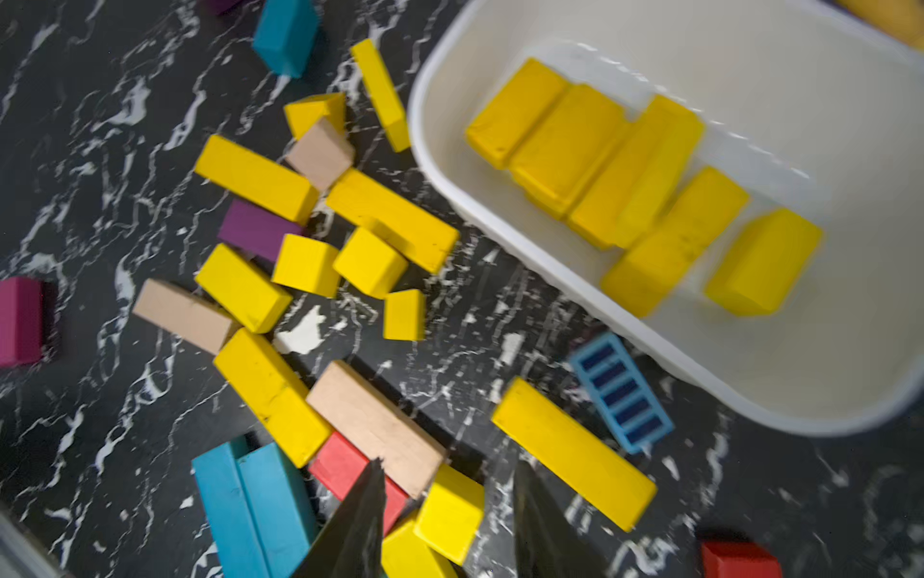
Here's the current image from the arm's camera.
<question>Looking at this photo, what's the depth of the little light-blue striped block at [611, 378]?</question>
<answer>18.6 centimeters, roughly.</answer>
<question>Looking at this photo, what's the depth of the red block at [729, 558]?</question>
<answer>16.8 centimeters, roughly.</answer>
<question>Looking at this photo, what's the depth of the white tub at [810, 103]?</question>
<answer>17.0 centimeters, roughly.</answer>
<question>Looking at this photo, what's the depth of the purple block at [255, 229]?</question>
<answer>22.4 centimeters, roughly.</answer>
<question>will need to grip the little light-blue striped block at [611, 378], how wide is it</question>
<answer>It measures about 3.1 centimeters.</answer>
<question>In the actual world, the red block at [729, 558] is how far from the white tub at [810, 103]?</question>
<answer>My estimate is 22.6 centimeters.</answer>
